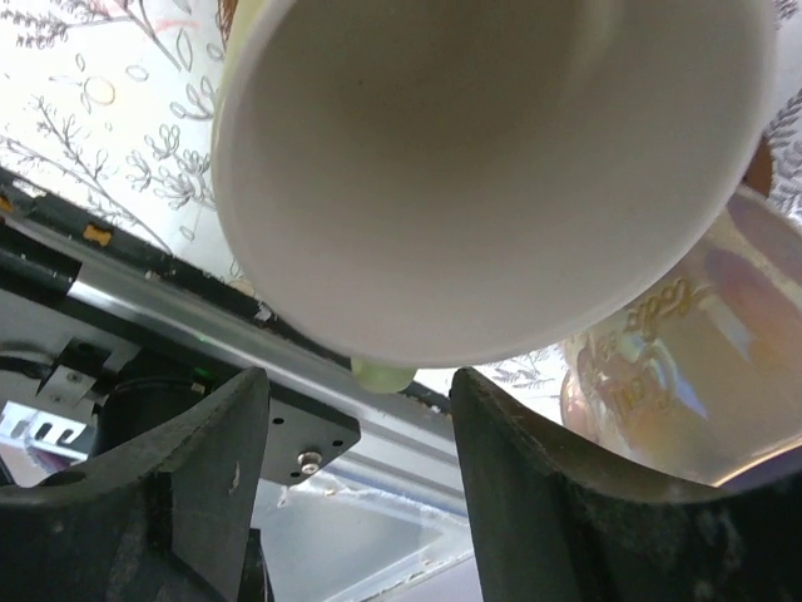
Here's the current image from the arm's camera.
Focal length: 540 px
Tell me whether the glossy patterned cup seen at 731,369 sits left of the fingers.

no

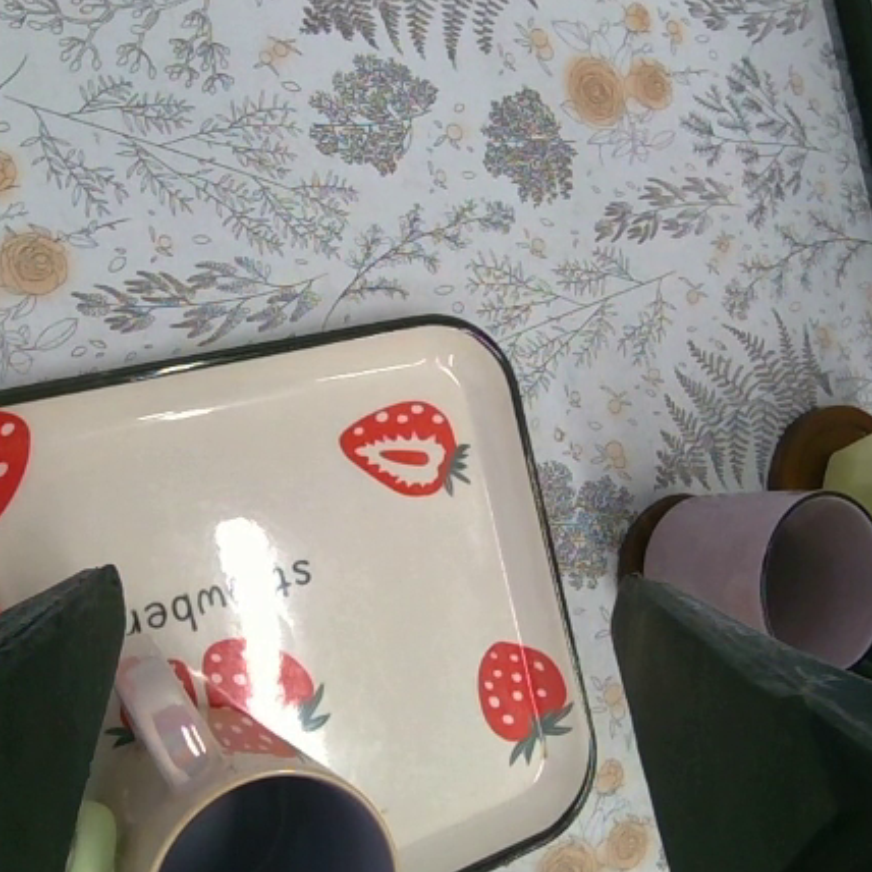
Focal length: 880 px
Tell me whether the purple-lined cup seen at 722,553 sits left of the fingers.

no

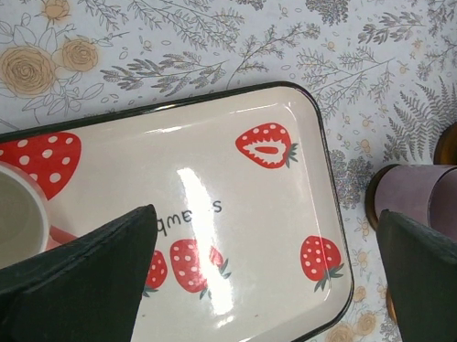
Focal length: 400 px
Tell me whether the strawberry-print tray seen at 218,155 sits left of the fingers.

yes

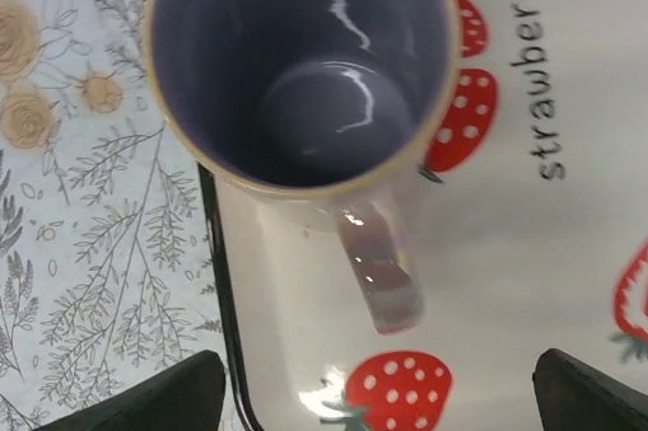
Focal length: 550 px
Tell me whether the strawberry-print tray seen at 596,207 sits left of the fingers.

no

